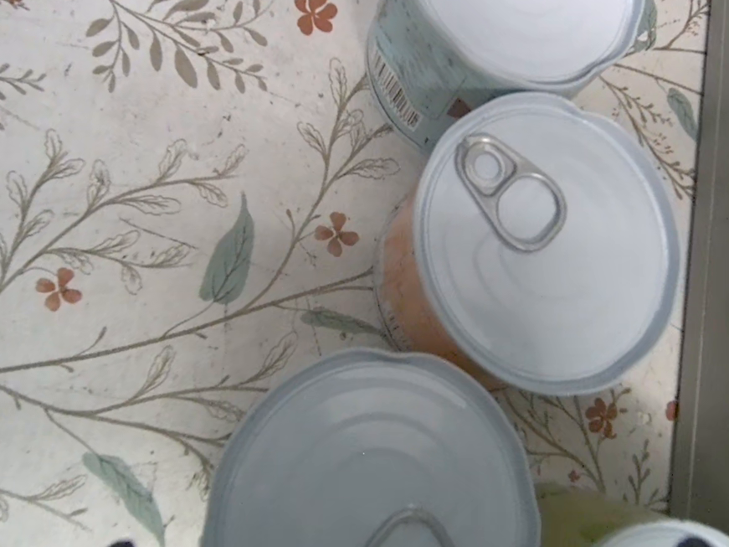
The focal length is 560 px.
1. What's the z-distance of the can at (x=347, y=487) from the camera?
Roughly 5.0 inches from the viewpoint.
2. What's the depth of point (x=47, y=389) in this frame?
About 6.9 inches from the camera.
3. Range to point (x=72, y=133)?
It's about 7.4 inches away.
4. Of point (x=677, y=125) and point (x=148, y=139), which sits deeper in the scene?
It's point (x=677, y=125).
